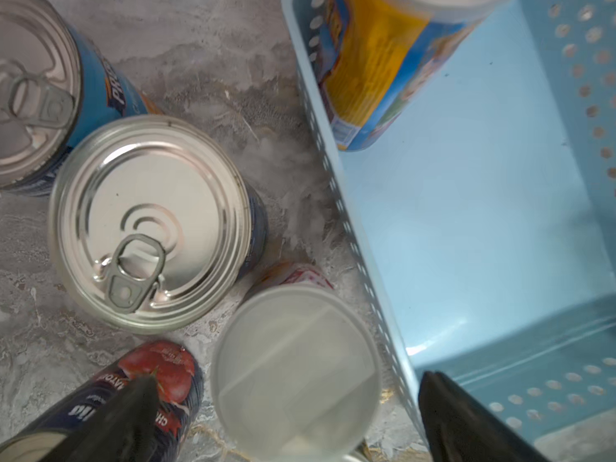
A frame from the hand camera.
- For alignment with the basket @ 515,205, what lateral step should the arm take, in centimeters?
= 18.2 right
- If the gripper moves 30 centimeters in the direction it points, is it still short of the basket @ 515,205, or not? Reply YES or NO.
= NO
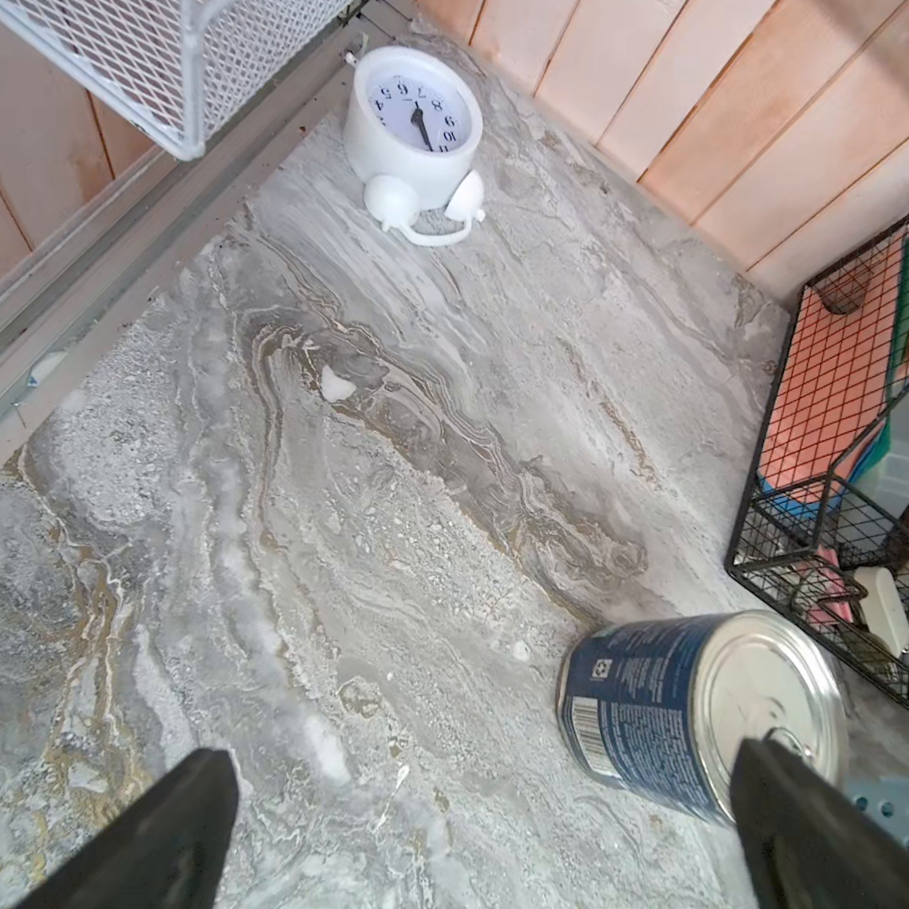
- For alignment with the white alarm clock @ 411,115, what lateral step should the arm take, in centimeters?
= 4.8 left
- If the gripper moves 79 centimeters in the direction it points, is it still short of the white alarm clock @ 411,115, or not? Reply YES or NO.
= NO
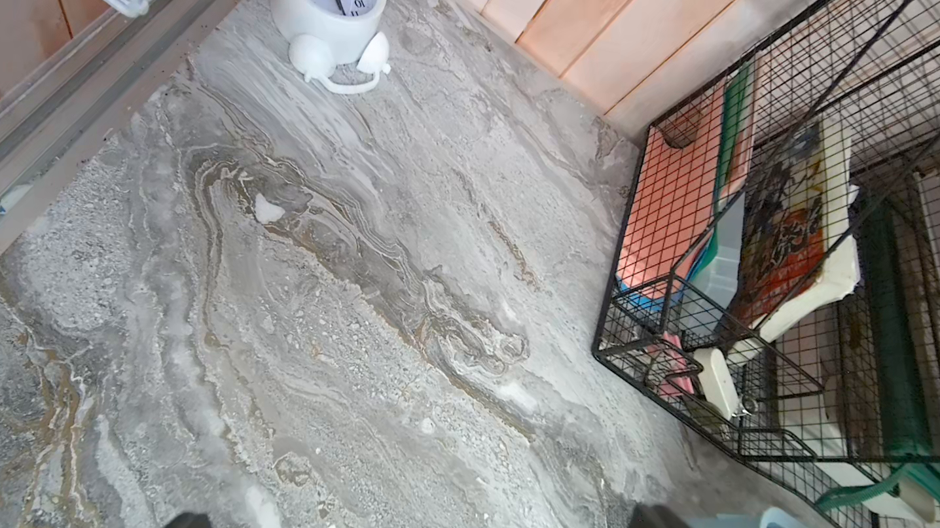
- For alignment with the basket @ 840,250, what lateral step should the arm take, in centimeters?
= 32.9 right
- If the gripper moves 60 centimeters in the direction it points, is it still short of the basket @ 840,250, or not? Reply YES or NO.
= NO
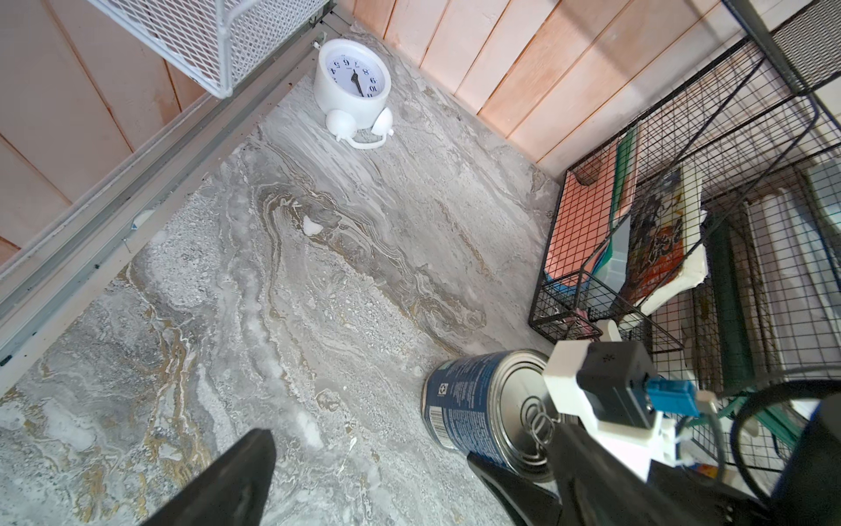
- For alignment with the white alarm clock @ 351,73, what lateral step should the arm take, in centimeters?
= 7.3 left
- If the gripper moves 20 centimeters in the direction it points, is it still short of the basket @ 185,33, or not? Reply YES or NO.
= NO
